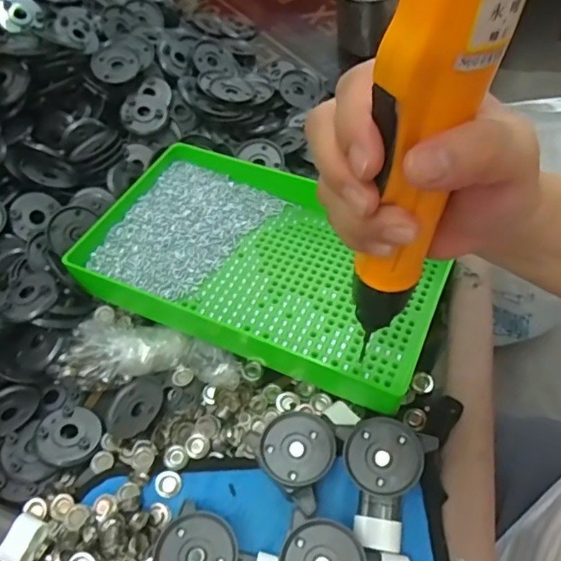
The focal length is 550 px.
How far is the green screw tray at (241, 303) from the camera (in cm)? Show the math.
Edge pixels: (78, 239), (413, 375)
Actual span: about 25.9 cm
Apparent span = sqrt((413 - 78)^2 + (375 - 239)^2) = 362 px
Distance = focal length * actual span / apparent span = 550 * 25.9 / 362 = 39.4 cm
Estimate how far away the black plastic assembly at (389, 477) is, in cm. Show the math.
Edge pixels: (398, 420), (363, 546)
Actual span: about 7.2 cm
Apparent span = sqrt((398 - 363)^2 + (546 - 420)^2) = 131 px
Distance = focal length * actual span / apparent span = 550 * 7.2 / 131 = 30.2 cm
